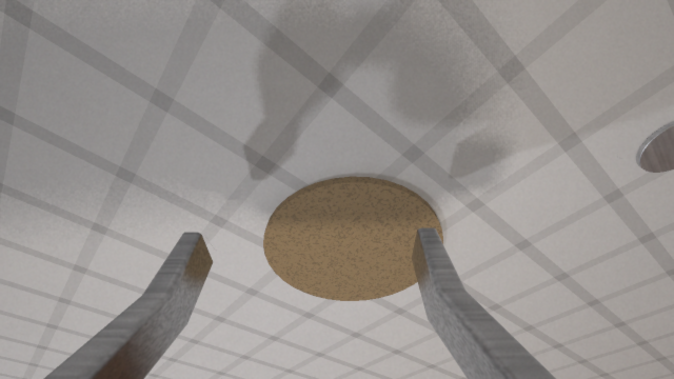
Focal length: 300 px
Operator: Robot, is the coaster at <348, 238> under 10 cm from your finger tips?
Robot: Yes.
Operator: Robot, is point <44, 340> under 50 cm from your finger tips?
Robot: Yes.
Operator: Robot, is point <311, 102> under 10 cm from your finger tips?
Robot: Yes.
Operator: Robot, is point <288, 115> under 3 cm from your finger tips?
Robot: No.
